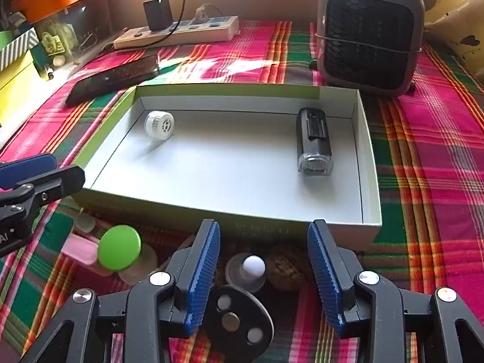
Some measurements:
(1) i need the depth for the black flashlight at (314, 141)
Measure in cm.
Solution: Around 21.2 cm
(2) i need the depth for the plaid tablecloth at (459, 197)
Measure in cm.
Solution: Around 18.6 cm
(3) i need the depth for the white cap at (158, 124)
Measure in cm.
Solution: Around 23.8 cm
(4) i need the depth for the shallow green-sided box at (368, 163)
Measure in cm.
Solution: Around 18.6 cm
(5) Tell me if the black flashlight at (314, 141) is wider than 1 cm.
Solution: Yes
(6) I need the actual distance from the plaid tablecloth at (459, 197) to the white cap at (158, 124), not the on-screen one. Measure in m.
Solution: Around 0.281 m
